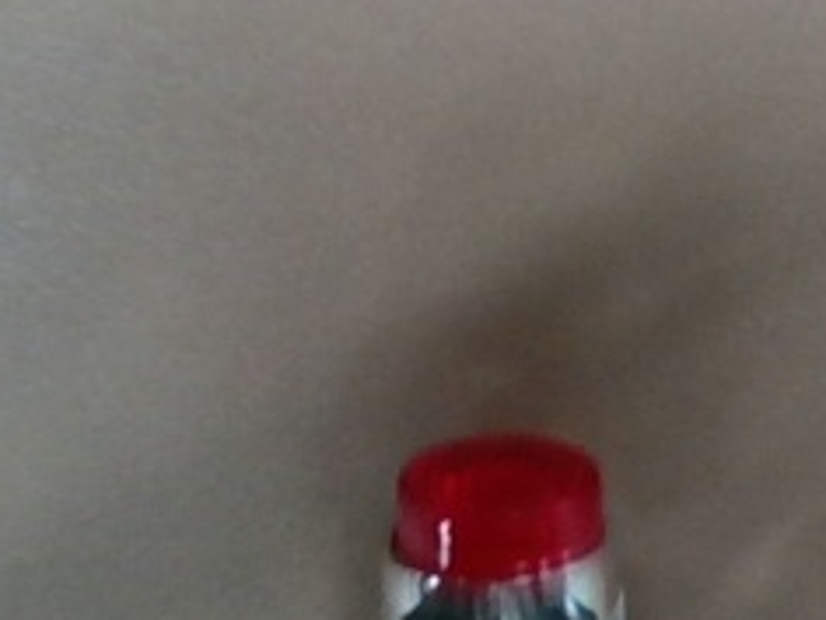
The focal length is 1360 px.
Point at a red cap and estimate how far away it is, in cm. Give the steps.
Pixel: (495, 509)
Opposite edges: (400, 509), (603, 509)
Span in pixels = 603 - 400 = 203 px
Physical span: about 2.2 cm
Depth = focal length * physical span / span in pixels = 1360 * 2.2 / 203 = 14.7 cm
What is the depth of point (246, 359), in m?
0.158
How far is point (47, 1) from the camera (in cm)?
14.6
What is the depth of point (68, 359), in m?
0.158
